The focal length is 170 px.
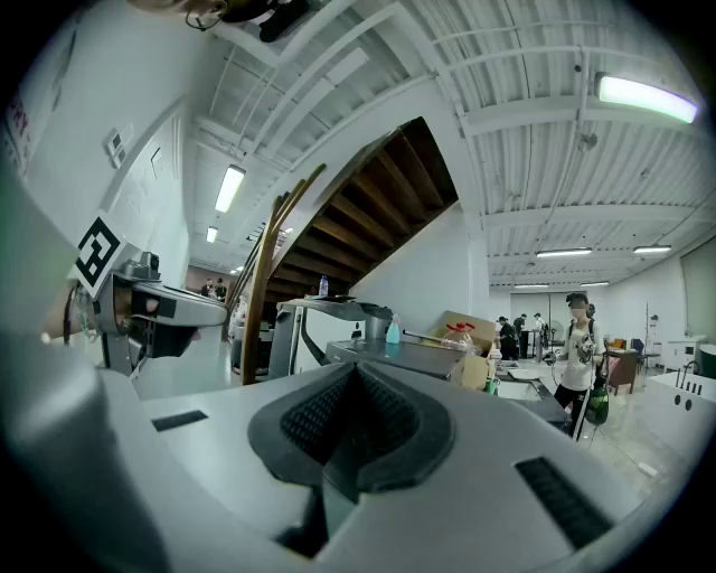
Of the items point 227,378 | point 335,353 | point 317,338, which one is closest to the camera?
point 335,353

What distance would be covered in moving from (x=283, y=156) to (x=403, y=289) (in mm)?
2191

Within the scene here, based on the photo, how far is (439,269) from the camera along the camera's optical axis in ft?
6.503

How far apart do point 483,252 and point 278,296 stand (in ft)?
10.095

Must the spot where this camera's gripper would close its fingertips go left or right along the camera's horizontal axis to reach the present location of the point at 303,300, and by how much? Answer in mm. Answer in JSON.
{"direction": "left", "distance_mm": 407}

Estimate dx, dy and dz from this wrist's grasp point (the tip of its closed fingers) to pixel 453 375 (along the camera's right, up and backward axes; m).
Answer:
(0.349, -0.284, -0.414)

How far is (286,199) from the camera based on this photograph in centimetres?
177.8

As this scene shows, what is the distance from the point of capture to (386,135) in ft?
3.480

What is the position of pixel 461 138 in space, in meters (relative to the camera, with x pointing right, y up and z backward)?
(0.818, 1.148, -0.982)

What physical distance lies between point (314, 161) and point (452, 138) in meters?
1.245

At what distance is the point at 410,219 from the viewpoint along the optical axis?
2049 mm

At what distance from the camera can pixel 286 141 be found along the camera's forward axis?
4.605 ft

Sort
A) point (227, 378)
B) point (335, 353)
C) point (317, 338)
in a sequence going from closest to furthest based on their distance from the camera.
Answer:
1. point (335, 353)
2. point (317, 338)
3. point (227, 378)

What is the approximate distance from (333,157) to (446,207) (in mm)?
1459

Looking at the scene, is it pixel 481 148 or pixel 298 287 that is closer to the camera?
pixel 481 148

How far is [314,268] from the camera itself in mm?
2057

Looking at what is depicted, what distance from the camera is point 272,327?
211.1 centimetres

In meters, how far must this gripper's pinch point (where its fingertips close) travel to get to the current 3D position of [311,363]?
1.083

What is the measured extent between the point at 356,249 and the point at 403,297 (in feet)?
2.812

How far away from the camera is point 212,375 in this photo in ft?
5.245

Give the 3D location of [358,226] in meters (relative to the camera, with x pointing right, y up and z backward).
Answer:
(-0.002, 0.603, -1.787)

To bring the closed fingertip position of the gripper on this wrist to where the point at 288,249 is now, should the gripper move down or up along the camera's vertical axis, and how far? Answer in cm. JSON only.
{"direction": "up", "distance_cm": 38.9}

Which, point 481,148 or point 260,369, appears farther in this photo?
point 260,369

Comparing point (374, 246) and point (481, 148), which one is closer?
point (481, 148)

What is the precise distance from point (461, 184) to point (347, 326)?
1.786m

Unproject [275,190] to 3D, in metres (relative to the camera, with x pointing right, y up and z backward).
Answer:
(-1.090, 1.201, -1.942)

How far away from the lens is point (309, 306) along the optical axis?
1163 mm
